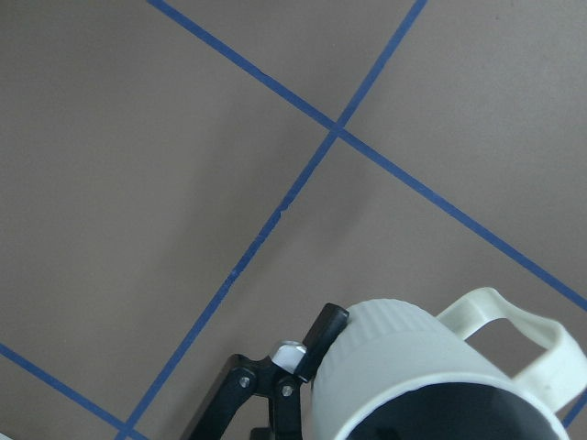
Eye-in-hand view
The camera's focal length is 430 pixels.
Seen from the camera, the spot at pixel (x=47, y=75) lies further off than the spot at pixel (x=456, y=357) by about 27.7 cm.
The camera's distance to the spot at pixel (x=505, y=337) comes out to 46.1 cm.
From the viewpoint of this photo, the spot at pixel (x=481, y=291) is 23.6 cm away.
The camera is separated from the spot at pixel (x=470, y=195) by 44.9 cm.
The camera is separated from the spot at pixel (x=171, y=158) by 44.2 cm.
